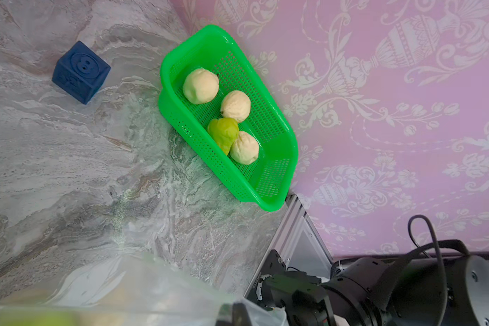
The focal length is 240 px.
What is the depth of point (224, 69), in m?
0.594
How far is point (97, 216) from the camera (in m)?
0.371
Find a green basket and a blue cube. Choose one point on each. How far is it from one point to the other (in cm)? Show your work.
Green basket: at (218, 56), depth ≈ 57.5 cm
Blue cube: at (81, 70), depth ≈ 35.2 cm
Gap in the image plane ≈ 23.3 cm
Depth gap = 57.5 - 35.2 = 22.3 cm
Straight-line distance = sqrt(gap in the image plane^2 + depth gap^2) = sqrt(23.3^2 + 22.3^2) = 32.3 cm
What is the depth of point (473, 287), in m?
0.164
